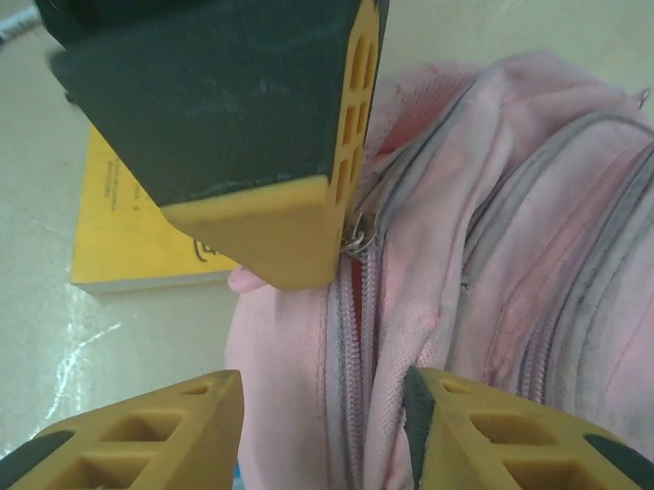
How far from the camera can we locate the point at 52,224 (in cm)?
24.4

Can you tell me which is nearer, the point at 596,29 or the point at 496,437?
the point at 496,437

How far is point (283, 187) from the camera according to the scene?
2.49 inches

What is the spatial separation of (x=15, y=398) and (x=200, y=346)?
94 mm

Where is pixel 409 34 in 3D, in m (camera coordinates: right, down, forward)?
(0.073, -0.191, 0.360)

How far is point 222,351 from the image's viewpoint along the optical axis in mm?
227

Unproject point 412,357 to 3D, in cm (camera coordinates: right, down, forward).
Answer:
(2.1, 2.9, 10.3)

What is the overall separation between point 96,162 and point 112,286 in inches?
3.22

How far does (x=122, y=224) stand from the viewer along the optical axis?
0.765 feet

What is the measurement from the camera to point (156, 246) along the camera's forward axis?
0.755 feet

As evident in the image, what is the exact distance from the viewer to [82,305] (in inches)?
8.96

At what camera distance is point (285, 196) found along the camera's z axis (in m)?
0.064

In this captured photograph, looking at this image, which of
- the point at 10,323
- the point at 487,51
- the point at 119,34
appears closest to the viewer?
the point at 119,34

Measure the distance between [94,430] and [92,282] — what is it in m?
0.178

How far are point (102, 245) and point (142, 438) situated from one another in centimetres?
18.4

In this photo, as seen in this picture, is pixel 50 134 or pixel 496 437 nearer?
pixel 496 437

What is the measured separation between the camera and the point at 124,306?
230mm
